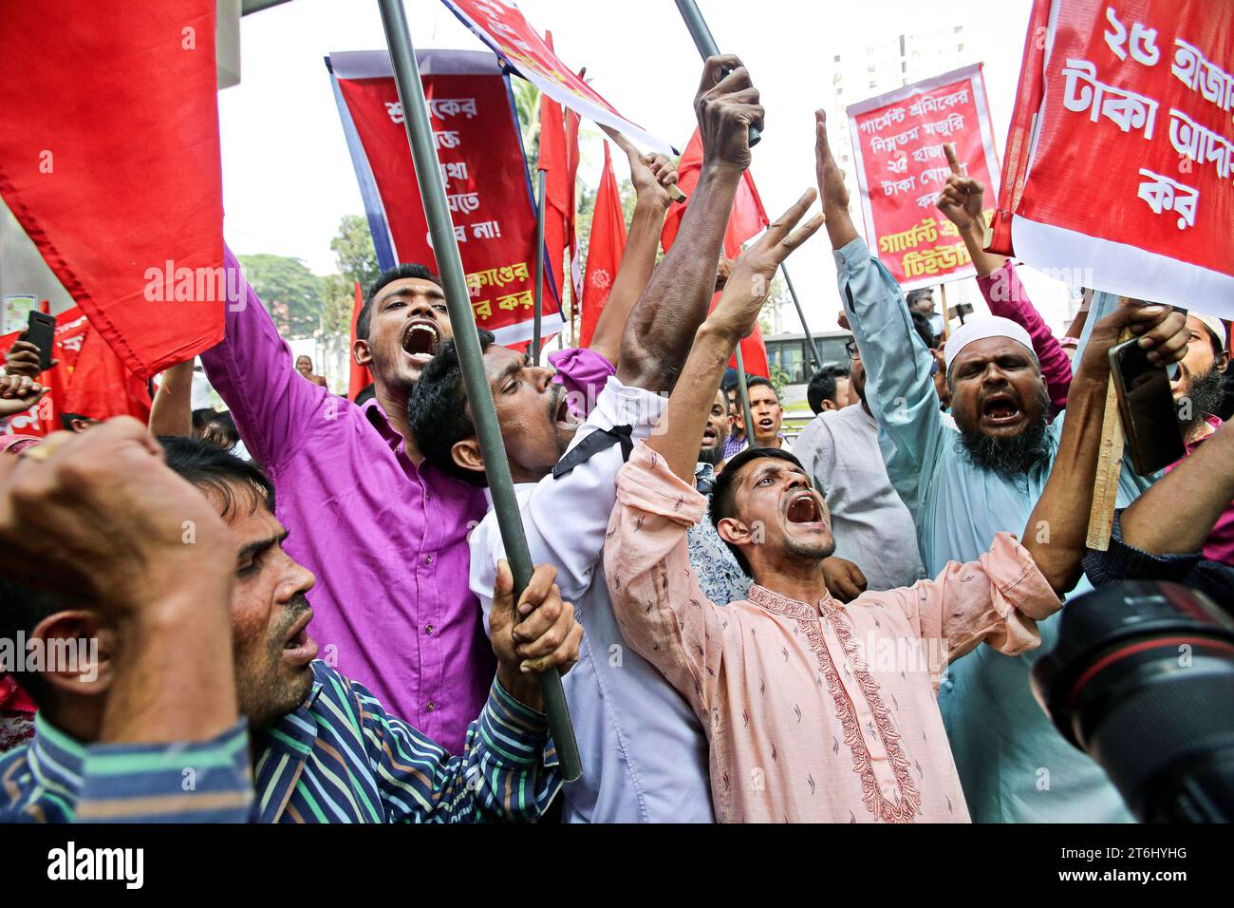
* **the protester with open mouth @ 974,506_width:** 0.4 m
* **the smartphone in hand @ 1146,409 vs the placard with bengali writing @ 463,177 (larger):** The placard with bengali writing
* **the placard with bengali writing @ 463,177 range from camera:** 2.4 m
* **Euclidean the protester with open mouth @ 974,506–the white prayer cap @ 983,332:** 0.4 m
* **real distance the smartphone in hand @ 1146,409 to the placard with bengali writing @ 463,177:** 1.6 m
